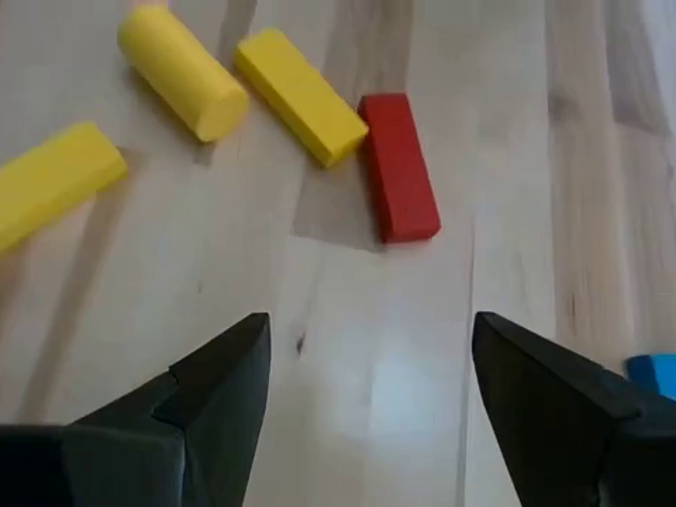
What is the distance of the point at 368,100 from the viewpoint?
0.229 meters

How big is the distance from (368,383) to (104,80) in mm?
189

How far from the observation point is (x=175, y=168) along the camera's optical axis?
210mm

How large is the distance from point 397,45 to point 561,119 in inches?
4.12

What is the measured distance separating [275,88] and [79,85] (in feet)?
0.307

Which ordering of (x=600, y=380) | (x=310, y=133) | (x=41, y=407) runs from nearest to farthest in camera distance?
1. (x=600, y=380)
2. (x=41, y=407)
3. (x=310, y=133)

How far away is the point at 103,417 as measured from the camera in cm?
6.0

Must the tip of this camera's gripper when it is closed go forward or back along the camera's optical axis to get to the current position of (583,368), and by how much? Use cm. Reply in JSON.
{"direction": "back", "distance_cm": 3.3}

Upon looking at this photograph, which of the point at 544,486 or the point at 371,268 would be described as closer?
the point at 544,486

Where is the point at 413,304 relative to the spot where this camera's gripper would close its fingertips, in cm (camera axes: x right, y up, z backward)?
(2.7, -0.4, -10.1)

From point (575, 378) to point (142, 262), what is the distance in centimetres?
17.0

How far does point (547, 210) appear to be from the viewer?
245 mm

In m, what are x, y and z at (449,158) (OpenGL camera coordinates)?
(0.059, 0.050, -0.244)

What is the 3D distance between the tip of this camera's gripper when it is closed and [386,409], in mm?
95

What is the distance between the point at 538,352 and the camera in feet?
0.272

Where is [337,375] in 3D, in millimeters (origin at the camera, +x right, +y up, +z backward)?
(0, -51, -192)

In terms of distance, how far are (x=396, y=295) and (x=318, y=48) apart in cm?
14.3

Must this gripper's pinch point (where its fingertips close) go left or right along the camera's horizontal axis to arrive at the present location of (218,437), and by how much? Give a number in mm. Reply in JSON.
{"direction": "left", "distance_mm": 26}

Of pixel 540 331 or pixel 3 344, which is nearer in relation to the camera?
pixel 3 344

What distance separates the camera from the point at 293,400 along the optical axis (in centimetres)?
18.5

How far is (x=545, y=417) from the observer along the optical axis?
0.076 meters

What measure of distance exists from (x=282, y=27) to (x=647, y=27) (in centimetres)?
25.2

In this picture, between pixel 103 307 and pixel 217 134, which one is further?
pixel 217 134

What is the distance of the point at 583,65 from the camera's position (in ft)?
0.951

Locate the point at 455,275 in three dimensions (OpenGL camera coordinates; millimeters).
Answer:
(56, -10, -220)

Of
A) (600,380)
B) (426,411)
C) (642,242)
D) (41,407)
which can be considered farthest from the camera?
(642,242)

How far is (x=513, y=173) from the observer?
24.8cm
